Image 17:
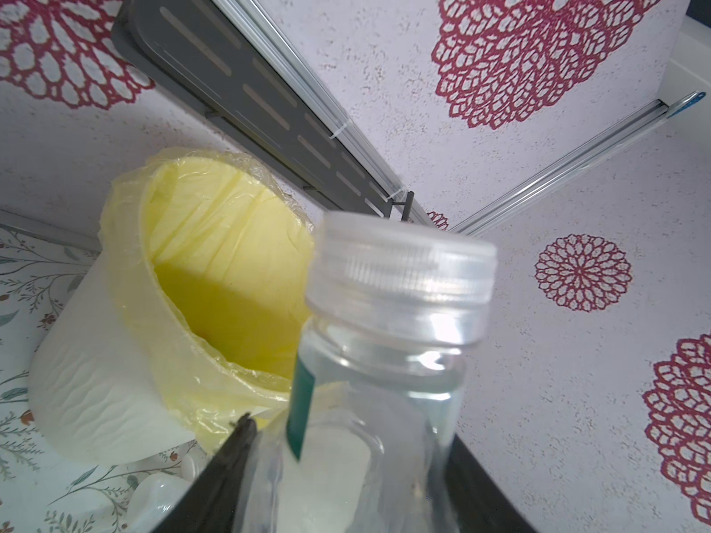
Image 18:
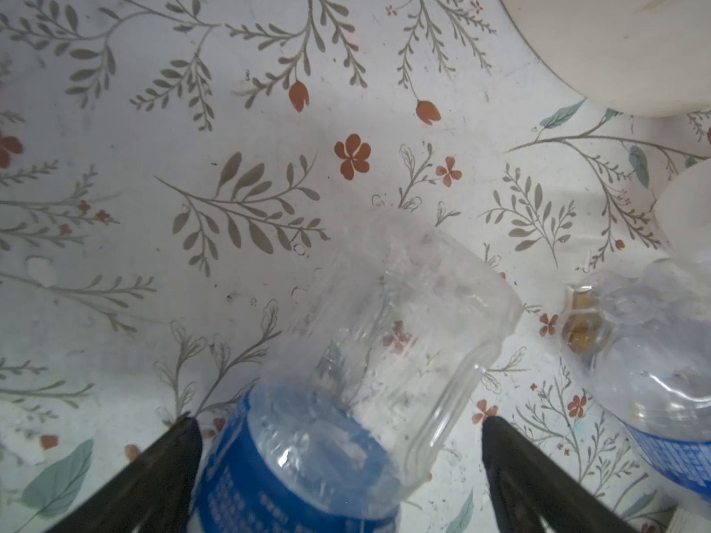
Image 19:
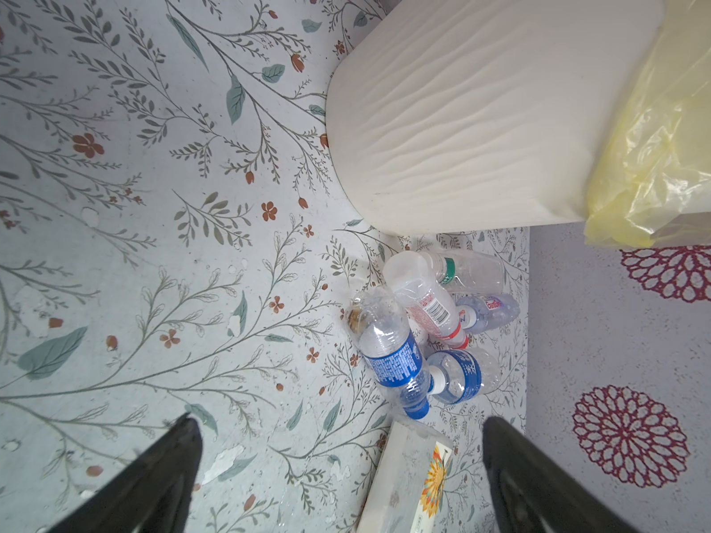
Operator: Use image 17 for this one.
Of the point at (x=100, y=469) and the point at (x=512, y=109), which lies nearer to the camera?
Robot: The point at (x=100, y=469), it seems.
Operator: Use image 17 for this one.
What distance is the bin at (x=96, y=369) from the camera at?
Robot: Somewhere near 25.4 centimetres.
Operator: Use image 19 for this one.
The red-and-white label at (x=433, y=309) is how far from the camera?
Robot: I'd estimate 35.5 centimetres.
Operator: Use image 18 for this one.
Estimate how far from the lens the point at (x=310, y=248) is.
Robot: It's 12.8 centimetres away.
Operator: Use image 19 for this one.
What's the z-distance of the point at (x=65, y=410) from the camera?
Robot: 16.9 centimetres from the camera.
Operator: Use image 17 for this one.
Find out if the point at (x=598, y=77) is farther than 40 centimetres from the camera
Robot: Yes.
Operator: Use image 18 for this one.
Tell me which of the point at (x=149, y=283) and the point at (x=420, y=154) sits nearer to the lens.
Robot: The point at (x=149, y=283), I think.
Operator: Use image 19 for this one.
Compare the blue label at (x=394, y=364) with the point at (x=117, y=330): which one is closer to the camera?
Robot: The point at (x=117, y=330), it seems.
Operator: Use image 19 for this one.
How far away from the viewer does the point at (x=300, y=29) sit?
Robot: The point at (x=300, y=29) sits about 30.6 centimetres away.
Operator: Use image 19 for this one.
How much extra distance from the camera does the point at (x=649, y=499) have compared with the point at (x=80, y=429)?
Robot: I'd say 40.9 centimetres.
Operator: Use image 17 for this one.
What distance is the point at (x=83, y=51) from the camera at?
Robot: The point at (x=83, y=51) sits about 31.3 centimetres away.
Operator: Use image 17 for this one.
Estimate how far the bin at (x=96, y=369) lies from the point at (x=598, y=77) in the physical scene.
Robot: 84.4 centimetres or so.
